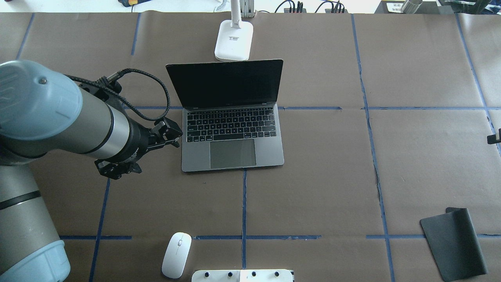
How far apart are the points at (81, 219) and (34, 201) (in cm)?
53.1
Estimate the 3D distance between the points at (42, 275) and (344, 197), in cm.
70.5
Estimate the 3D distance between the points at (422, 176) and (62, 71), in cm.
121.7
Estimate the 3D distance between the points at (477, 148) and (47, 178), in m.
1.31
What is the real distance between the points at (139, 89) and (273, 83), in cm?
45.2
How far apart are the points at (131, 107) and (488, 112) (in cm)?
107.6
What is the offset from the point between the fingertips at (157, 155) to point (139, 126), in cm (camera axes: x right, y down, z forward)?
1.9, -5.3, -13.8
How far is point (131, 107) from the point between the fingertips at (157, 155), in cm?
19.2
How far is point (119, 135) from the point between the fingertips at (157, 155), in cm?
20.1
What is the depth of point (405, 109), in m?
0.90
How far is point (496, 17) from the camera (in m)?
1.04
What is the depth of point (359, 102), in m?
0.90
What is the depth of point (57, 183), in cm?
80.3
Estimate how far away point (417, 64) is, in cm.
97.2
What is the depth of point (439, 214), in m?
0.79
